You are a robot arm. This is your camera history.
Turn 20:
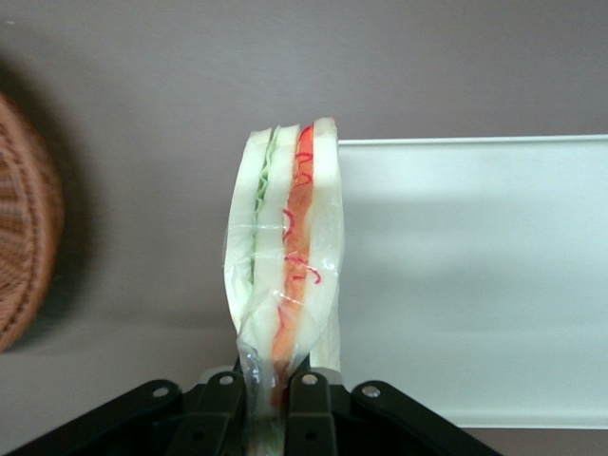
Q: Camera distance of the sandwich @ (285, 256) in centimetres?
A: The camera is 14.7 centimetres from the sandwich @ (285, 256).
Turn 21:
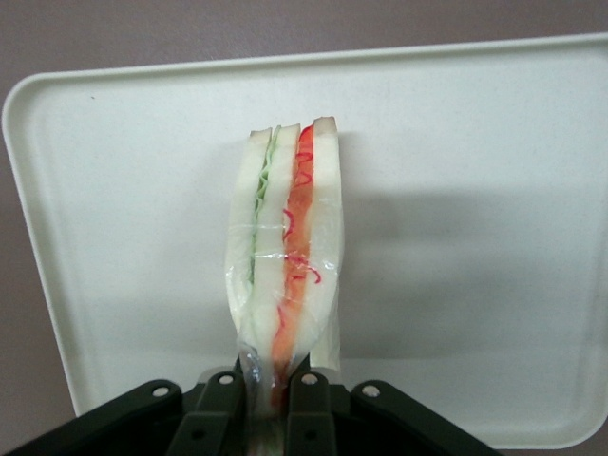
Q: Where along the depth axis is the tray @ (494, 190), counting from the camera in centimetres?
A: The camera is 22.4 centimetres from the tray @ (494, 190).
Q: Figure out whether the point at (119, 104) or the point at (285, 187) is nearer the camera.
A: The nearer one is the point at (285, 187).
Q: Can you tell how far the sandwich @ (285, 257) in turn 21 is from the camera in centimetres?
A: Depth: 15.1 centimetres.
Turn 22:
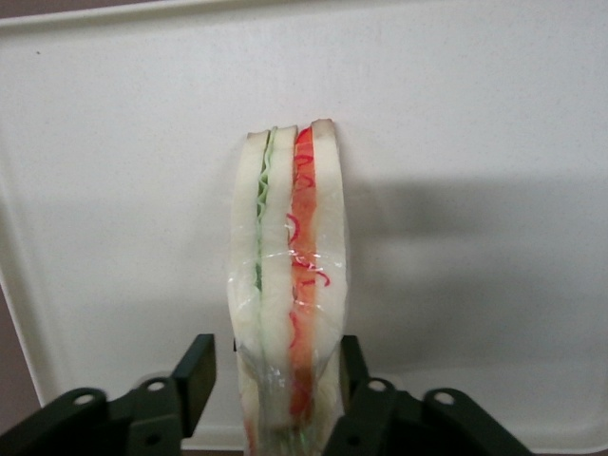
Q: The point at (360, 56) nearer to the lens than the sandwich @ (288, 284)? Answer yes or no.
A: no
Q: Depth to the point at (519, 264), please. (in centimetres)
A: I'd say 20.4 centimetres.
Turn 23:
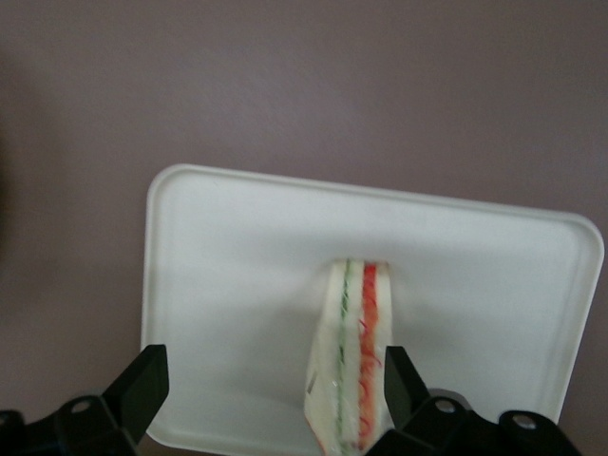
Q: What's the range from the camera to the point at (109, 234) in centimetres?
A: It's about 32.8 centimetres away.
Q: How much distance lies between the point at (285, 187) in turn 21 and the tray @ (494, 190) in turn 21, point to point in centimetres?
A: I get 13.5 centimetres.
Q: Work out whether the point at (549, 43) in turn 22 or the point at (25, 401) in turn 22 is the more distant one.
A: the point at (25, 401) in turn 22
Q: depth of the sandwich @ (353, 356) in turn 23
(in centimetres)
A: About 26.9 centimetres from the camera.
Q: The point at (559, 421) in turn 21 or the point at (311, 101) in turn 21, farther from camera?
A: The point at (559, 421) in turn 21, it's more distant.
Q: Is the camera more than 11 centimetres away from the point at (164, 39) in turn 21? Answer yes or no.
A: yes
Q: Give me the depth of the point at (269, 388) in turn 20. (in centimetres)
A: 12.5 centimetres, roughly.
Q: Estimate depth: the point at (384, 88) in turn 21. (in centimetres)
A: 21.4 centimetres from the camera.
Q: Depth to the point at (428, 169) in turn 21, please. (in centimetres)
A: It's roughly 22.4 centimetres from the lens.
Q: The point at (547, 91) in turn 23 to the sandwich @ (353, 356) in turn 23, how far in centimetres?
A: Roughly 25.6 centimetres.
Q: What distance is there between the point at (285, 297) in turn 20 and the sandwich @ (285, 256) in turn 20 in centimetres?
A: About 1.7 centimetres, straight-line.
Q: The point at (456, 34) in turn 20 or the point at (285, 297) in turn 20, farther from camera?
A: My answer is the point at (456, 34) in turn 20.
